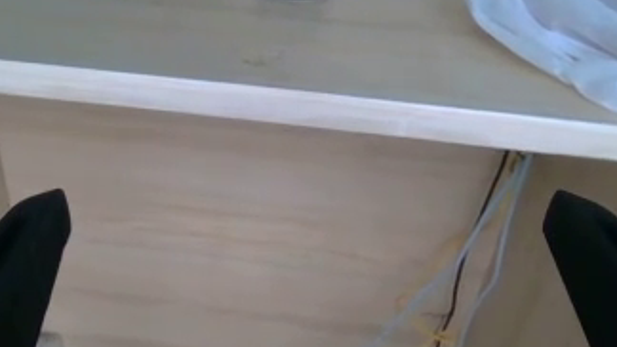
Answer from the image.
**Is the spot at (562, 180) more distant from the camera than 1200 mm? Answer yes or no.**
No

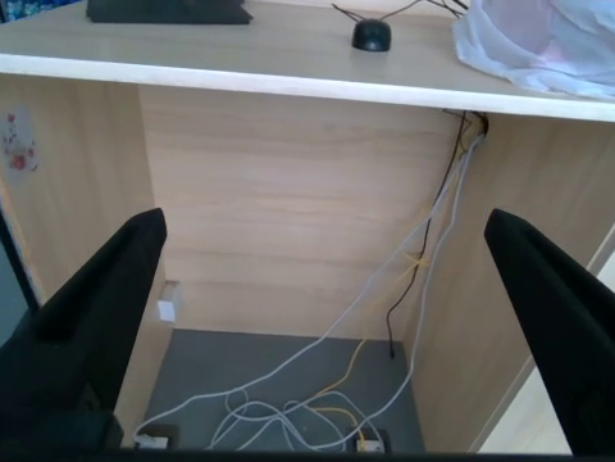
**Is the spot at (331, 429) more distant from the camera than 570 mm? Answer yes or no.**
Yes

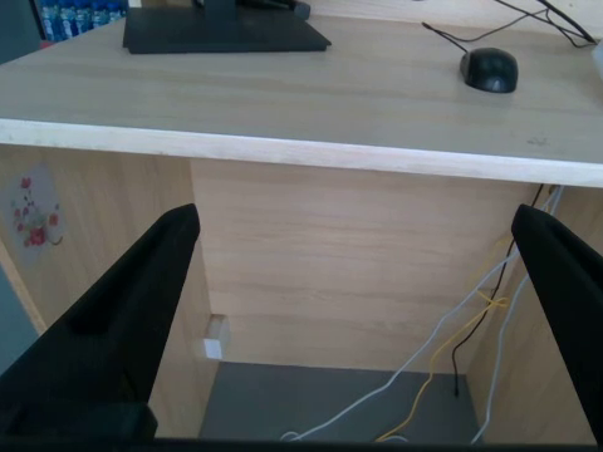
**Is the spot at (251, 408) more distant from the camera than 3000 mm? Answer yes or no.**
No

